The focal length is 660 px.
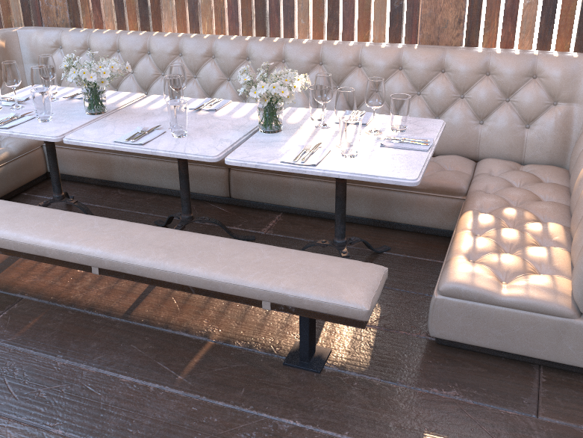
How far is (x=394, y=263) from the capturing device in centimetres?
326

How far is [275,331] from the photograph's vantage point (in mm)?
2755

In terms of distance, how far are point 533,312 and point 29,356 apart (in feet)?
6.34

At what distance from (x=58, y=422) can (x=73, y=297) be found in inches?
32.2

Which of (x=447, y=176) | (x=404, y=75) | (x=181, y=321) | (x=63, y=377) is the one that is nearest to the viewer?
(x=63, y=377)

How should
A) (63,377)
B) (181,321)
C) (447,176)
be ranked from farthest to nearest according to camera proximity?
(447,176)
(181,321)
(63,377)

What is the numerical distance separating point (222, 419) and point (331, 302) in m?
0.56

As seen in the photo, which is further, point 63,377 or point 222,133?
point 222,133

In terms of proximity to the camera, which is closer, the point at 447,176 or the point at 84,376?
the point at 84,376

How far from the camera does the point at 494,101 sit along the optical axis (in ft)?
11.9

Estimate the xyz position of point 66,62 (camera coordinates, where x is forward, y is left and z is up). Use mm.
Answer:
(3172, 1105, 766)

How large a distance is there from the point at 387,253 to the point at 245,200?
934 millimetres

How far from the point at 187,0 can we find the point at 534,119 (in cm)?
229

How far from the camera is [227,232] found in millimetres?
3444

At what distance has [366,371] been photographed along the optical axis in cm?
252

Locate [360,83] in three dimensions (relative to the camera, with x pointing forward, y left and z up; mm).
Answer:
(3840, -403, 789)

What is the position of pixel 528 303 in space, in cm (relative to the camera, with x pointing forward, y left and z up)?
(243, -85, -30)

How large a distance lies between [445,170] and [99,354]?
197 cm

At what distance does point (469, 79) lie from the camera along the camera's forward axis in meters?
3.64

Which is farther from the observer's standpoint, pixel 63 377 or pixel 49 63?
pixel 49 63

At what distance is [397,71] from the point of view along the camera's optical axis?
3.80 meters

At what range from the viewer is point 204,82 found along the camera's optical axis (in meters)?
4.17

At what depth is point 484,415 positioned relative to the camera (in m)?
2.31
